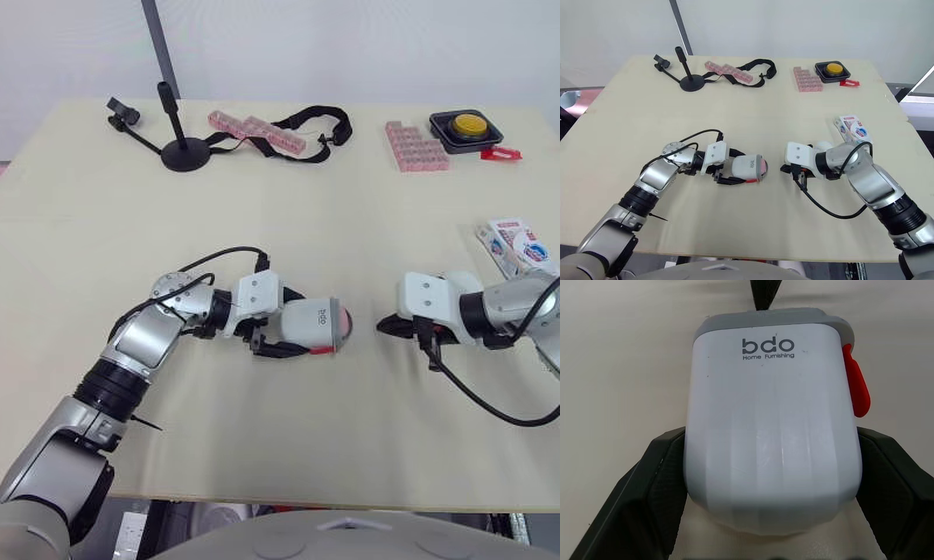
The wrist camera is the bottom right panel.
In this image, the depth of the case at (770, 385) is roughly 0.078m.
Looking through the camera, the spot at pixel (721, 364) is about 0.083m away.
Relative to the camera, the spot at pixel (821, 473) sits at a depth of 0.066m.
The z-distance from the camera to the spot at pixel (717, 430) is 0.073m.
